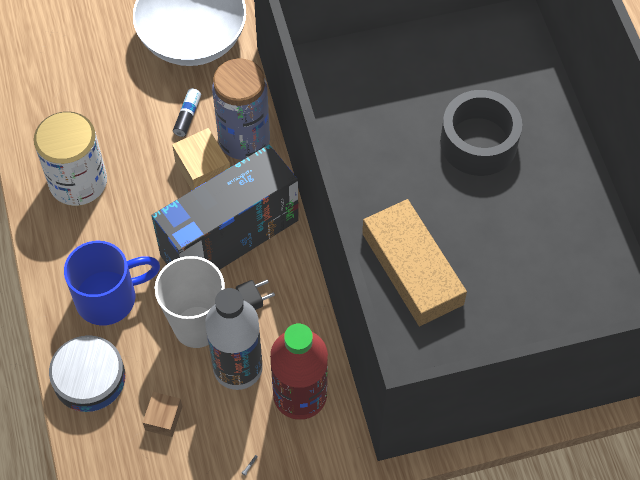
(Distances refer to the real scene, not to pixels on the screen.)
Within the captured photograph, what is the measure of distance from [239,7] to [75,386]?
0.567 metres

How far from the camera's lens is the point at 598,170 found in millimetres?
1703

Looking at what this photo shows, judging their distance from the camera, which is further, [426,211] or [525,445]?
[426,211]

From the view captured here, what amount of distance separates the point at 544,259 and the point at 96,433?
1.902ft

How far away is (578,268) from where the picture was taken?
64.43 inches

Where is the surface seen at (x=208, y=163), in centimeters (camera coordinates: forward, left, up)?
(166.1, 13.9, 9.5)

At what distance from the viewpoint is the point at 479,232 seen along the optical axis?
1.660m

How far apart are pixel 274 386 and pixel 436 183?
1.194 ft

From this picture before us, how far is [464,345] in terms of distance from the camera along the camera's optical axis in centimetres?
158.8

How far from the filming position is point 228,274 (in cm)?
163.5

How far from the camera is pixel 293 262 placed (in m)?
1.643

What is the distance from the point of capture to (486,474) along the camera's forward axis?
2226mm

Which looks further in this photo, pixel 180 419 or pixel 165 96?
pixel 165 96

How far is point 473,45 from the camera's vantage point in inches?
70.69

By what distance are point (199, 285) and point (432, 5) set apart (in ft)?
1.717

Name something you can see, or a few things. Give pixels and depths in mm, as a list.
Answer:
- bottle (234, 340): 1448 mm
- can (87, 373): 1535 mm

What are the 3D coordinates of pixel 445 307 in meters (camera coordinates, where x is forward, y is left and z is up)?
(1.588, -0.149, -0.080)

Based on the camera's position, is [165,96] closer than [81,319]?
No
